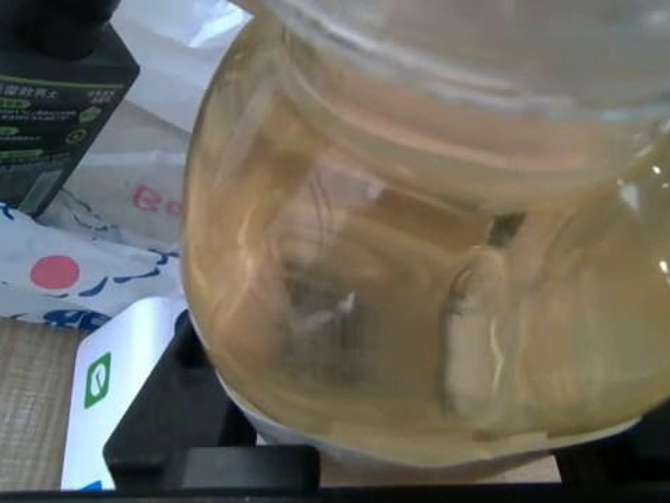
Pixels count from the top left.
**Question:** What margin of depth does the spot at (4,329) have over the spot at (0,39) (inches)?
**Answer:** About 2 inches.

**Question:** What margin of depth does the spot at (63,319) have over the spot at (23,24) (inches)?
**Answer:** About 2 inches.

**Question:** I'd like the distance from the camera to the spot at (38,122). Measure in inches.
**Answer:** About 6 inches.

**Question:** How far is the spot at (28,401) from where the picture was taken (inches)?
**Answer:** About 7 inches.

